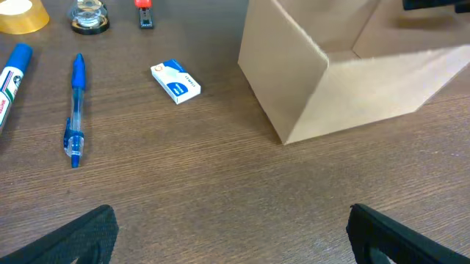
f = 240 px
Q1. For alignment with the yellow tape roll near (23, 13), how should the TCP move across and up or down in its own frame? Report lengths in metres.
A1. 0.246 metres to the left / 0.076 metres up

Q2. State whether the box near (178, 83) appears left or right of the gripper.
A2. left

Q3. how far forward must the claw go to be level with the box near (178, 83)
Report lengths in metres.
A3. 0.179 metres

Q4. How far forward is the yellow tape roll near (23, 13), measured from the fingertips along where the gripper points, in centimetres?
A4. 23.7 centimetres

